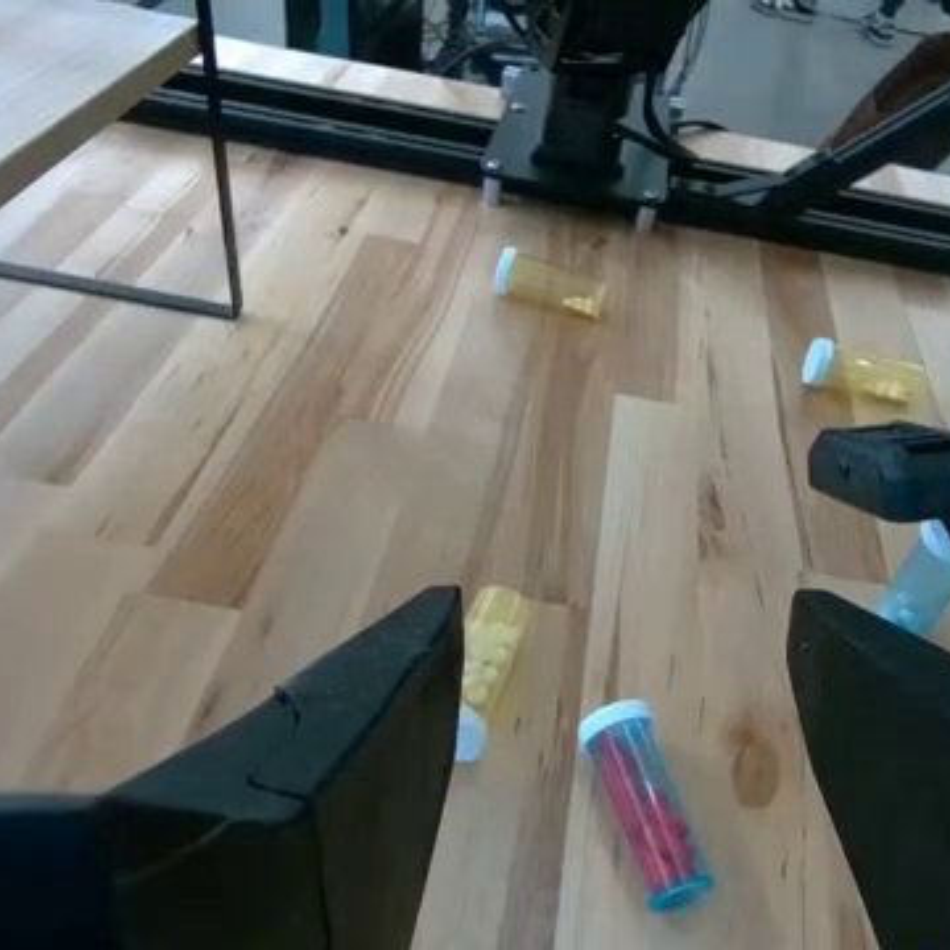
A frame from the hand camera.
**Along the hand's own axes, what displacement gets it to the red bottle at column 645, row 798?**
right: 15 mm / down: 133 mm / forward: 126 mm

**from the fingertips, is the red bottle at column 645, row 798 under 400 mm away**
yes

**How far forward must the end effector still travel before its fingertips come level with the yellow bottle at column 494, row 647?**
186 mm

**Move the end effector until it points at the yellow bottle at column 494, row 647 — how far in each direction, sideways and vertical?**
left: 37 mm / down: 114 mm

